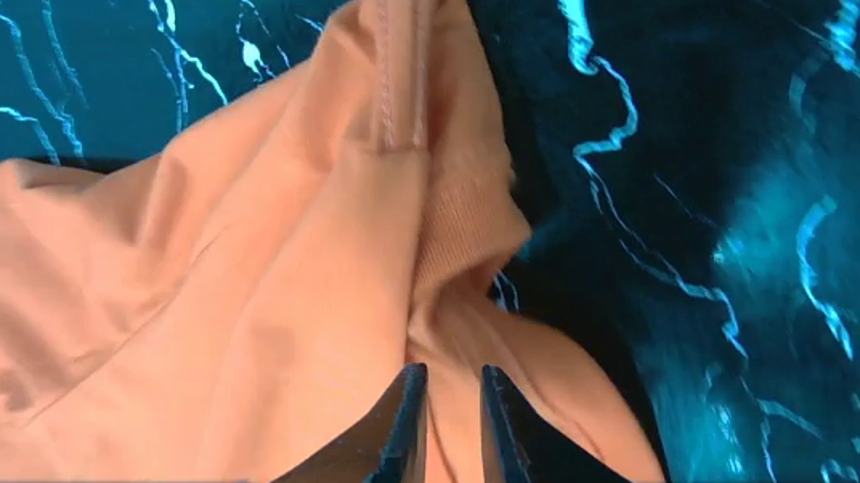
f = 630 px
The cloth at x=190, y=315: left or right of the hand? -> Left
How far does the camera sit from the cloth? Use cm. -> About 20.6 centimeters
